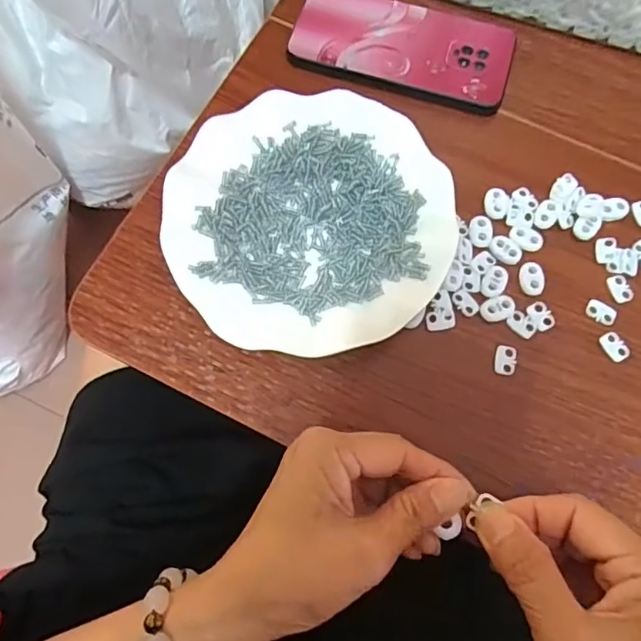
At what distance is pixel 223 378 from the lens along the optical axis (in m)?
0.340

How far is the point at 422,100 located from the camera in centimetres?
39.6

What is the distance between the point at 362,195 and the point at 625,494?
0.246m

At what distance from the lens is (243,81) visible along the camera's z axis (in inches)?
16.01

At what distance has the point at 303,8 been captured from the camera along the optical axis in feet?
1.376

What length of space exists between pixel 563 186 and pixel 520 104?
0.077m

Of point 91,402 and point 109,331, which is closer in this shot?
point 109,331

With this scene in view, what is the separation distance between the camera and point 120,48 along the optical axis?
598mm

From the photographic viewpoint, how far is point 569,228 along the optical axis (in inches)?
14.60

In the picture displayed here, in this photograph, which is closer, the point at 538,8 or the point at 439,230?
the point at 439,230

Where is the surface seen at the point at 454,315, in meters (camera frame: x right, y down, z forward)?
(0.087, -0.003, 0.350)

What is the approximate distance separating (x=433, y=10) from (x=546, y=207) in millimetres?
187

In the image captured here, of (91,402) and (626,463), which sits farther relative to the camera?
(91,402)

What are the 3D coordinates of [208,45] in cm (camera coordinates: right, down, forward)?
(-13.6, -33.4, 65.9)

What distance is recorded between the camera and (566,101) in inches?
16.01

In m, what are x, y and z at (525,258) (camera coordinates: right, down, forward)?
(0.137, -0.041, 0.361)

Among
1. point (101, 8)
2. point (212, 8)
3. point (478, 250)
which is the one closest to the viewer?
point (478, 250)

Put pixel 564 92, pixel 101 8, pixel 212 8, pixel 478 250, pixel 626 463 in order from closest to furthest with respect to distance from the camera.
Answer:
pixel 626 463 → pixel 478 250 → pixel 564 92 → pixel 101 8 → pixel 212 8

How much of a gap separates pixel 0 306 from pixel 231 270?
53.0cm

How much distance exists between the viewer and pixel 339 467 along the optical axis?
0.245 meters

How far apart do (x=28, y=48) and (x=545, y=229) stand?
0.649m

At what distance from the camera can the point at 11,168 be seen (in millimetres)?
645

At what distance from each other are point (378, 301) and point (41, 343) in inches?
25.55
